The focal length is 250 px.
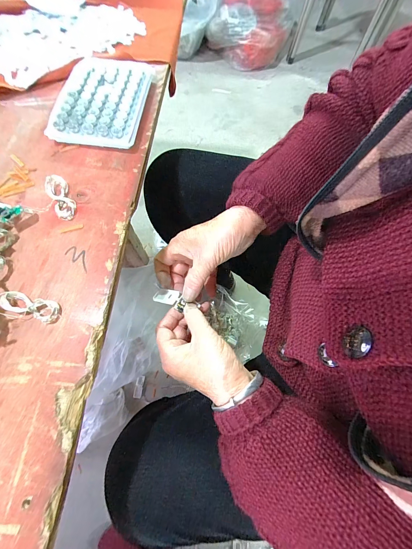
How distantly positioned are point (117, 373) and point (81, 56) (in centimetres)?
59.5

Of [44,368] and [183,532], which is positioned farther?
[183,532]

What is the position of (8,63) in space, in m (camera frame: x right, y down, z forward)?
(-0.252, -0.270, 0.320)

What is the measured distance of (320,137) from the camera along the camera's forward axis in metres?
0.268

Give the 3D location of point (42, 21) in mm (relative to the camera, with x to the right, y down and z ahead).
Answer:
(-230, -357, 352)

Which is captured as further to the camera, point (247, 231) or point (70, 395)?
point (247, 231)

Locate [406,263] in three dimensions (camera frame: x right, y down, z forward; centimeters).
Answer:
(11.6, -0.6, 14.5)

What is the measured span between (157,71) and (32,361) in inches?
14.09

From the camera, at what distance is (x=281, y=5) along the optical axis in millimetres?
1068

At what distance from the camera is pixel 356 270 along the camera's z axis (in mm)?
177

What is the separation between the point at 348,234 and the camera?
186 millimetres

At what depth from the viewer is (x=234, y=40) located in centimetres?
105.6

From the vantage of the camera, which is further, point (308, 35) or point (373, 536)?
point (308, 35)

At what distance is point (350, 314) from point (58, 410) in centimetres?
22.4

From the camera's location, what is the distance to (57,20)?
35.2cm

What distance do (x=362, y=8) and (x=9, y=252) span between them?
210.3cm

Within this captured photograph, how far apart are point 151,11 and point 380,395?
0.543 meters

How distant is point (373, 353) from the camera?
152mm

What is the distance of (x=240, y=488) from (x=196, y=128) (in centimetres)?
110.0

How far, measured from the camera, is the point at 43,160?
0.267 meters

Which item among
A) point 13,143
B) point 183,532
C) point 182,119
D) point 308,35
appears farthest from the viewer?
point 308,35

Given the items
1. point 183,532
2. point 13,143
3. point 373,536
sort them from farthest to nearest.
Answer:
point 13,143 > point 183,532 > point 373,536

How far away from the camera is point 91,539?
0.581 metres
